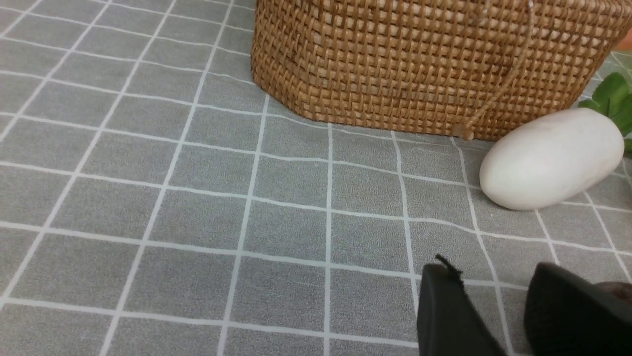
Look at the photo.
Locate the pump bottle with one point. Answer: not in frame
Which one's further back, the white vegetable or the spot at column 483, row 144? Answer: the spot at column 483, row 144
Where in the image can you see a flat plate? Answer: not found
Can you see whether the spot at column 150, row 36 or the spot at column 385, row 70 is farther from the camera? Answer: the spot at column 150, row 36
